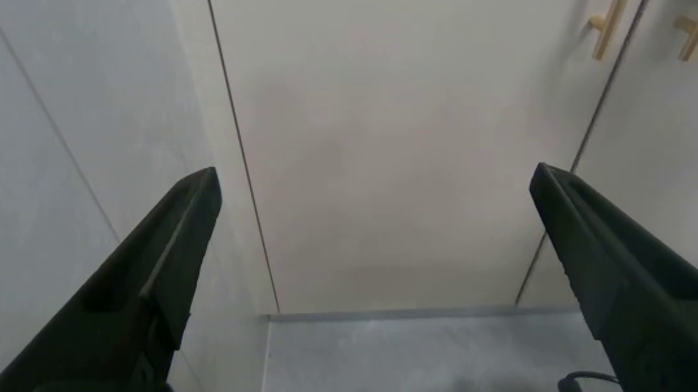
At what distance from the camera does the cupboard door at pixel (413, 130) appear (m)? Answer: 0.456 meters
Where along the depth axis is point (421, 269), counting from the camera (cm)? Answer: 62.5 centimeters
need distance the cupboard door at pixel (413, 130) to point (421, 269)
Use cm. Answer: 25.0 centimeters
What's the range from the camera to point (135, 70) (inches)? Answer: 11.3 inches
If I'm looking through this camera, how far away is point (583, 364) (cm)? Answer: 72.6 centimeters
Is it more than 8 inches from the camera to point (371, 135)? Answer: Yes
